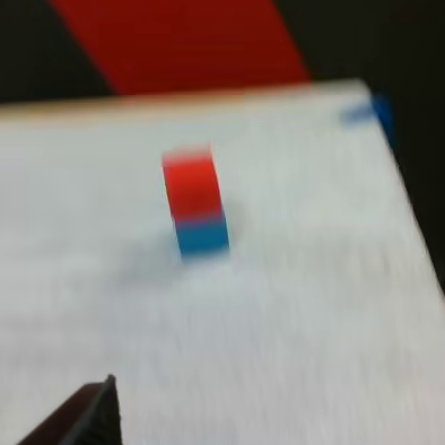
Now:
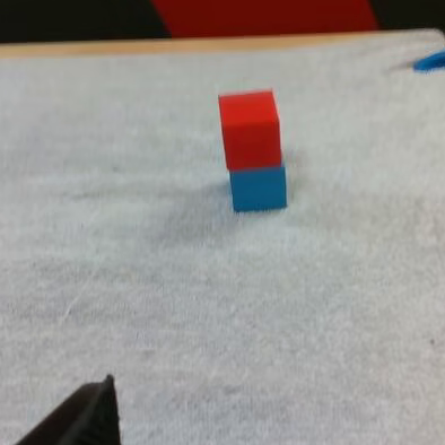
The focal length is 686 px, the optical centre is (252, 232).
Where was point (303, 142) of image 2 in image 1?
[241, 193]
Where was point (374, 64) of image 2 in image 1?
[302, 116]
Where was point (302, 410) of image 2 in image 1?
[252, 441]
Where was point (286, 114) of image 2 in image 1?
[225, 167]
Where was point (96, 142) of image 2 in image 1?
[48, 204]
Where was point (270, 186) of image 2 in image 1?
[213, 237]
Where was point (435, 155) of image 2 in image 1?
[360, 198]
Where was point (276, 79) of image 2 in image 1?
[213, 134]
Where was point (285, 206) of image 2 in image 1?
[228, 253]
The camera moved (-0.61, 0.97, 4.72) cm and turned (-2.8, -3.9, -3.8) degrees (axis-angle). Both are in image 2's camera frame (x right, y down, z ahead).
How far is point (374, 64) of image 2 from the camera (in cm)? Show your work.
In image 1: (302, 116)
Lens distortion: small
Corrected for the turn = (302, 116) rotated by (2.8, 3.9, 3.8) degrees = (359, 85)
Disparity in y = 85 - 64 = 21 px
Pixels from centre = 85 - 232 = -147 px
Depth = (focal length × move down - pixels from centre × move ahead) / disparity = (686 × 0.97 - (-147) × 4.72) / 21 = (665.42 - (-693.84)) / 21 = 1359.26 / 21 = 64.7 cm
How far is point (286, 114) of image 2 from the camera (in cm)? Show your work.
In image 1: (225, 167)
Lens distortion: small
Corrected for the turn = (225, 167) rotated by (2.8, 3.9, 3.8) degrees = (277, 133)
Disparity in y = 133 - 114 = 19 px
Pixels from centre = 133 - 232 = -99 px
Depth = (focal length × move down - pixels from centre × move ahead) / disparity = (686 × 0.97 - (-99) × 4.72) / 19 = (665.42 - (-467.28)) / 19 = 1132.7 / 19 = 59.6 cm
